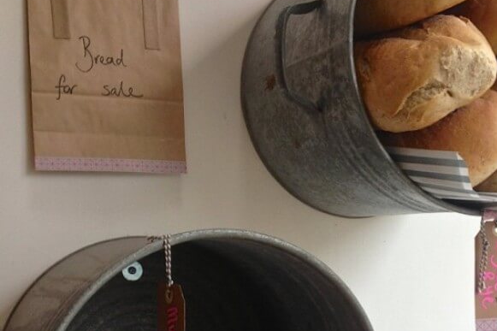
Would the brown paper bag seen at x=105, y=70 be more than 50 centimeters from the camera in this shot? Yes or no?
yes
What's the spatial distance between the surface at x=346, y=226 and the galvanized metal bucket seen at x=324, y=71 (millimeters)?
That's roughly 291 millimeters.
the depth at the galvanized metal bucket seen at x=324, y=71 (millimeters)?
Close to 1174 millimeters.
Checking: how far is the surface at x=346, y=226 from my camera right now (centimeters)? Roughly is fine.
The depth is 143 centimeters.
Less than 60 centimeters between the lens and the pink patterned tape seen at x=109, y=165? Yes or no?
no
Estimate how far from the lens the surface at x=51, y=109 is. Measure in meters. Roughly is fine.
1.24 meters from the camera.
